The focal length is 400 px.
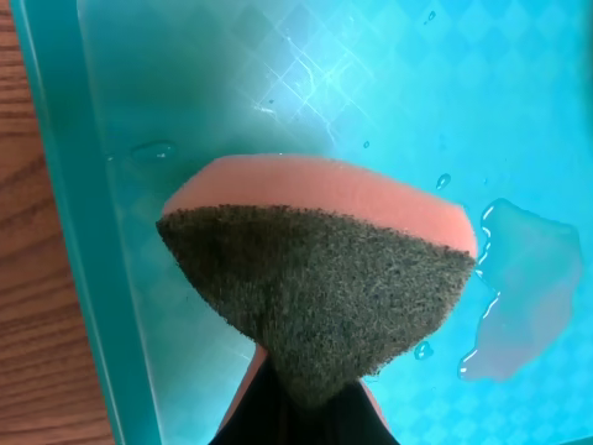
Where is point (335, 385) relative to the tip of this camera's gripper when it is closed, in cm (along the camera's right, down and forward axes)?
(0.6, -0.5, -2.5)

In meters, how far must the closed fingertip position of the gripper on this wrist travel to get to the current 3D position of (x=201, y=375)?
0.103

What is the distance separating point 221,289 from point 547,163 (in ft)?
0.579

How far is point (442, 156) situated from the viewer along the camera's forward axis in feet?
0.566

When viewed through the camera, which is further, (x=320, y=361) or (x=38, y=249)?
(x=38, y=249)

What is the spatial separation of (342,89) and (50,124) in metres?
0.103

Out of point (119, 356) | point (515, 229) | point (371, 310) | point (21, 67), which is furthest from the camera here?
point (515, 229)

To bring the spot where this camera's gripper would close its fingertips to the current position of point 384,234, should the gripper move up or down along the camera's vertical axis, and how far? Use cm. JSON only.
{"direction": "up", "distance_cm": 3.2}

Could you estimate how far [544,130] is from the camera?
17.8cm

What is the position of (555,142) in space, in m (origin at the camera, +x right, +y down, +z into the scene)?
(0.119, -0.037, 0.181)

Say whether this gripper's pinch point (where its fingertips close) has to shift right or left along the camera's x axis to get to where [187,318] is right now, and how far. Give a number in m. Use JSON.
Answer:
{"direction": "left", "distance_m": 0.048}

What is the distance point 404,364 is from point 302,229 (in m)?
0.162

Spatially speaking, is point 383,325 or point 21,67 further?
point 21,67

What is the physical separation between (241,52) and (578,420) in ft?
0.913

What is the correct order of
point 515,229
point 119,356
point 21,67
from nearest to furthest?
1. point 21,67
2. point 119,356
3. point 515,229

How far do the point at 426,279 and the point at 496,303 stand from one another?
0.159 metres

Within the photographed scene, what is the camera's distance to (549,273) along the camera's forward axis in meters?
0.201

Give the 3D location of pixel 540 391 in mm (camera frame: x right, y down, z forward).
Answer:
(139, 96, 223)

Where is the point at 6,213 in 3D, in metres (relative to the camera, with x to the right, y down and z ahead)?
(-0.108, -0.003, 0.150)

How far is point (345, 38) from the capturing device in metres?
0.152

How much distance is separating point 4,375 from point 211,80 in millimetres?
148

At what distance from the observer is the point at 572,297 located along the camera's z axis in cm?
20.8

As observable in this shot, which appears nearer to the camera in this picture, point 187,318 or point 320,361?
point 320,361

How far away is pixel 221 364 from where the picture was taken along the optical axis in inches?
7.17

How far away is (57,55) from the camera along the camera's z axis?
0.129 m

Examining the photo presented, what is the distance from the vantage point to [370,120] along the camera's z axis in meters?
0.162

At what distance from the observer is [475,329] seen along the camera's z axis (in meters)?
0.202
